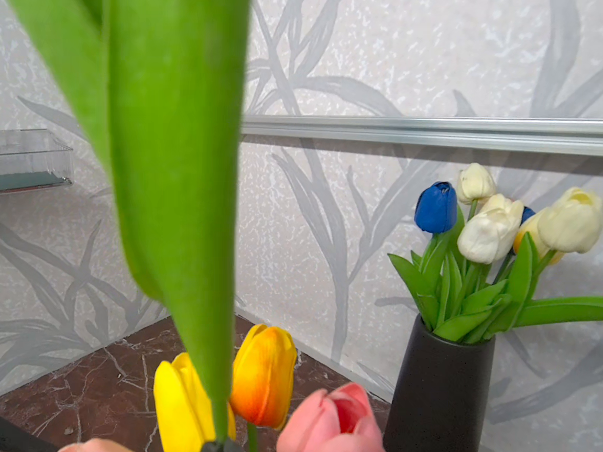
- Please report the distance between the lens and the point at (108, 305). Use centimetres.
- 70.7 cm or so.
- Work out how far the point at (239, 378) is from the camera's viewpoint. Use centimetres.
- The camera is 15.9 cm from the point at (239, 378).
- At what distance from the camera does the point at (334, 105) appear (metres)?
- 0.593 m, roughly.
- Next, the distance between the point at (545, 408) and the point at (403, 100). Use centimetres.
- Close to 40.9 cm.
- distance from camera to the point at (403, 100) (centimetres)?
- Depth: 53.6 cm.
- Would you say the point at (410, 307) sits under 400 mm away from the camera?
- No
